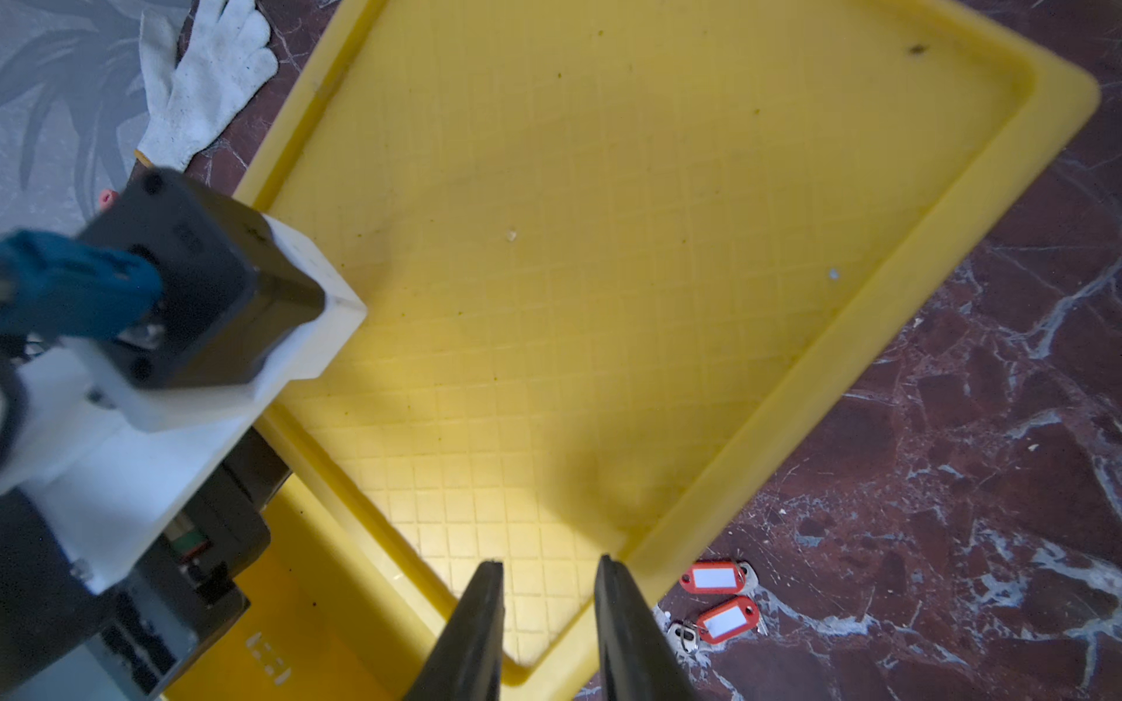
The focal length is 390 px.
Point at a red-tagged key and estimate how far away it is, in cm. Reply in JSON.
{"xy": [734, 617], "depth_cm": 30.5}
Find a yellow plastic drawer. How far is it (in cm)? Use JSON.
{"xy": [637, 210], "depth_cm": 10.8}
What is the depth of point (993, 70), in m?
0.086
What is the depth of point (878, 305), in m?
0.091
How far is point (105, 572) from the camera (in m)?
0.098
